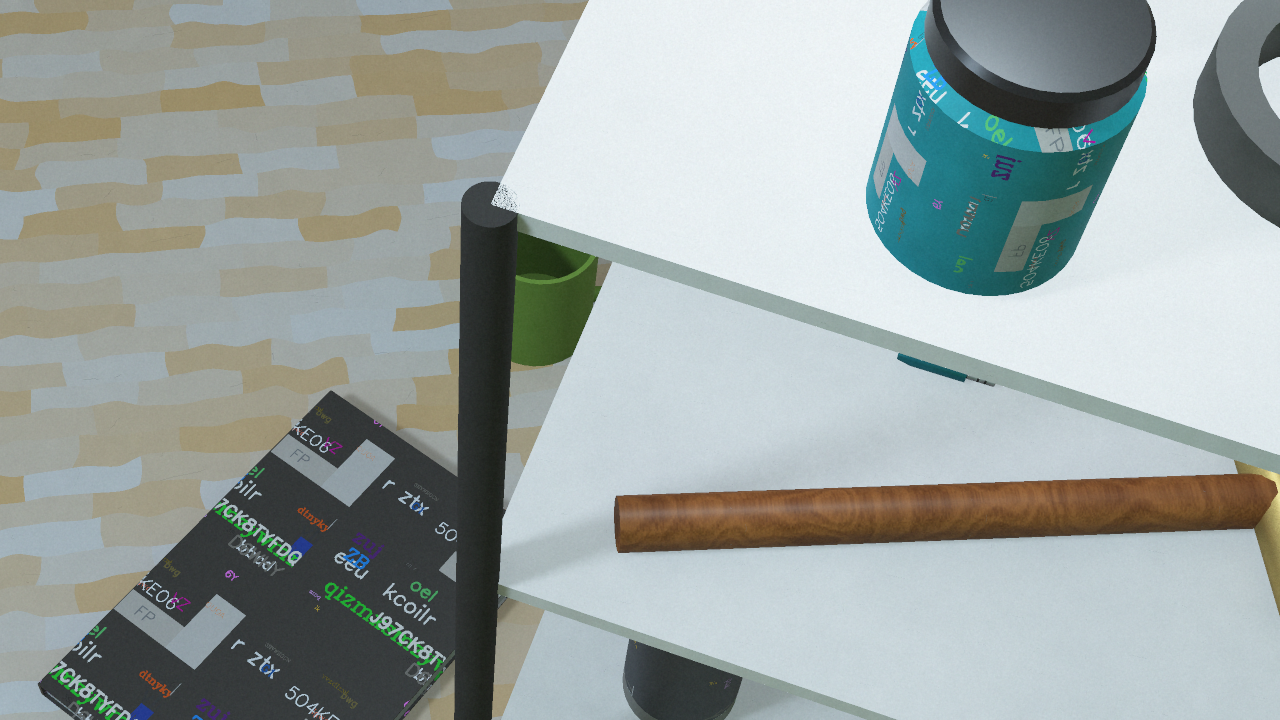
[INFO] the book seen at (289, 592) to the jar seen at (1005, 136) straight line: 0.66 m
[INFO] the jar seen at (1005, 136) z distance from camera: 0.55 m
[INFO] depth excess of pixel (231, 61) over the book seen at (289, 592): 0.23 m
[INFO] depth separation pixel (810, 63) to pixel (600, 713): 0.42 m
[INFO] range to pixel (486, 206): 0.62 m
